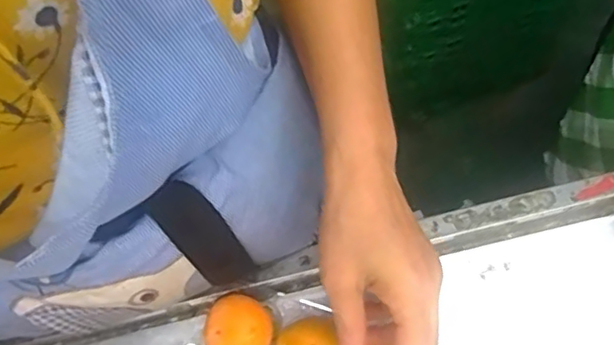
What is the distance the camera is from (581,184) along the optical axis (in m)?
0.417

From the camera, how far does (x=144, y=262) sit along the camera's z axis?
1.108 feet

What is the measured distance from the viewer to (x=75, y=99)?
196 millimetres

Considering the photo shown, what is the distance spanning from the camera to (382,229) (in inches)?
12.31

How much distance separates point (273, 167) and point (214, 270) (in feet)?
0.246

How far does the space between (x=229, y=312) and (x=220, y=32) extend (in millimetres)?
204

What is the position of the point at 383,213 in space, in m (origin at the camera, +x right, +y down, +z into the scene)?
(0.043, 0.023, 0.316)

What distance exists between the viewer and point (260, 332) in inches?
15.14

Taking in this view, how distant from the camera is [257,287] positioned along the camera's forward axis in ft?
1.357

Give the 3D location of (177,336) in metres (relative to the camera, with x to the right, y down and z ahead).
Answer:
(-0.094, 0.122, 0.429)

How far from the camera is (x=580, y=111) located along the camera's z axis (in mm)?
616

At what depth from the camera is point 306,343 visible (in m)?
0.372

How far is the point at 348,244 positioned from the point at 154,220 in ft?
0.348

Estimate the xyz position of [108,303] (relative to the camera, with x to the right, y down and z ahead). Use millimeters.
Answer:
(-115, 79, 347)

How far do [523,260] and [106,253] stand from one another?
0.946ft

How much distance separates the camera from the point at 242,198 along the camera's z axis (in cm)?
35.5

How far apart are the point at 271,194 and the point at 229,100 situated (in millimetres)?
100
